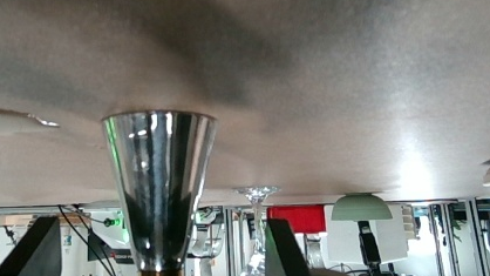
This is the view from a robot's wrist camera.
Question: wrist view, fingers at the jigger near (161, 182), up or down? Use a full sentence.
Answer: In my own camera frame, to point at the jigger near (161, 182) I have to go up.

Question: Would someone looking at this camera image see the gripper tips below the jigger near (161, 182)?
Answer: Yes.

